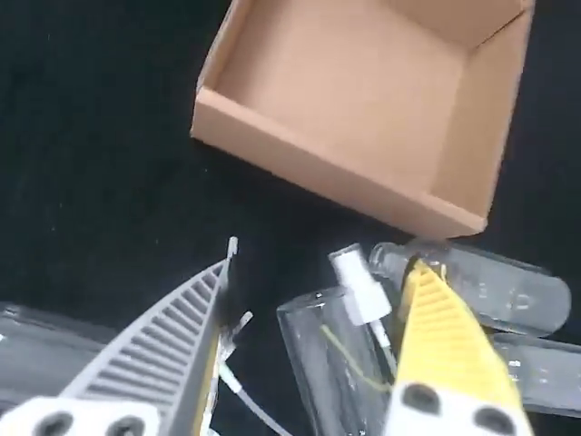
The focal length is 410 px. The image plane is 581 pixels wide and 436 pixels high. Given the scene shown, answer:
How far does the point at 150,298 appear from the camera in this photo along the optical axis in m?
0.21

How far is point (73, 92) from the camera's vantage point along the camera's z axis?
21.9 cm

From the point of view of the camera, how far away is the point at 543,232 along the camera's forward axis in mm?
280

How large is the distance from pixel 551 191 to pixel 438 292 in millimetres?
227

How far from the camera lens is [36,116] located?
213 millimetres

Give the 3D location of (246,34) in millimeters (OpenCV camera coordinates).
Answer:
(-21, -108, 254)

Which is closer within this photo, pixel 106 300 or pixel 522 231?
pixel 106 300

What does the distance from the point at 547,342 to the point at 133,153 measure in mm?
255

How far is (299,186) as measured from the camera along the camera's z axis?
241 mm

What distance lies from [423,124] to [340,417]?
18.4 cm

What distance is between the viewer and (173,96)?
0.761ft

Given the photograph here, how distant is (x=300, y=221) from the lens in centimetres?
23.8

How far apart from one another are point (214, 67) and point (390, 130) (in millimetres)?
120

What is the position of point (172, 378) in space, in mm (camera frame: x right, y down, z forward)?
(-22, 34, 84)

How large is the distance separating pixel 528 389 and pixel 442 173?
13.1cm

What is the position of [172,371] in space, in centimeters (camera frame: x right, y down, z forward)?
(-2.2, 3.3, 8.5)

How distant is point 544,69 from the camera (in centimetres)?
30.7

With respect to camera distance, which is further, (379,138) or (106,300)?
(379,138)

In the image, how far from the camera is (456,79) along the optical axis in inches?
11.28

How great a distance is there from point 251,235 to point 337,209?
0.178 ft

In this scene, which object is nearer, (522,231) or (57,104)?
(57,104)
